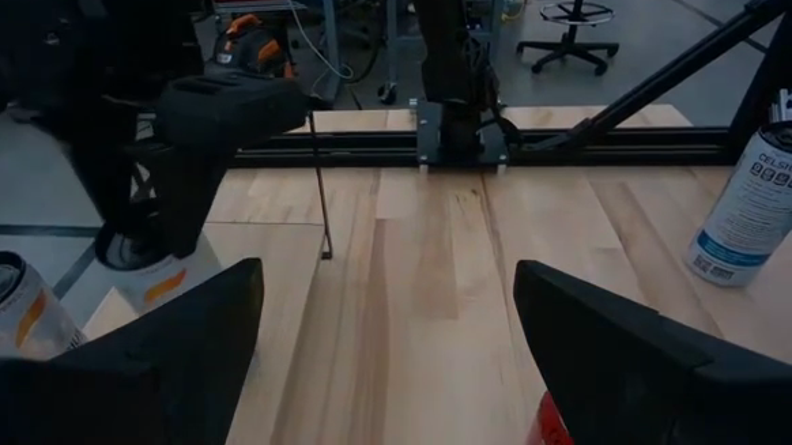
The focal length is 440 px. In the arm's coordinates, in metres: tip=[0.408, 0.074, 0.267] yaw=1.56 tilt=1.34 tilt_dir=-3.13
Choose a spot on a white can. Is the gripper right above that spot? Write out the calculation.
White can: pixel (751, 210)
Spot straight below the gripper: below the image
Offset right in the image ≈ 0.311 m
Offset up in the image ≈ 0.230 m
Image right, in the arm's axes = (cos(yaw), sin(yaw)) = (cos(1.56), sin(1.56)) = (0.011, 1.000)
Image up, in the arm's axes = (-sin(yaw), cos(yaw)) = (-1.000, 0.011)
Move = offset right × image right + offset up × image up = 0.311 × (0.011, 1.000) + 0.230 × (-1.000, 0.011) = (-0.227, 0.314) m
New position = tip + move = (0.408, 0.074) + (-0.227, 0.314) = (0.181, 0.388) m
Length of the move = √((-0.227)² + 0.314²) = 0.387 m
Lined up (within 0.02 m)? 0.387 ≥ 0.02, so no
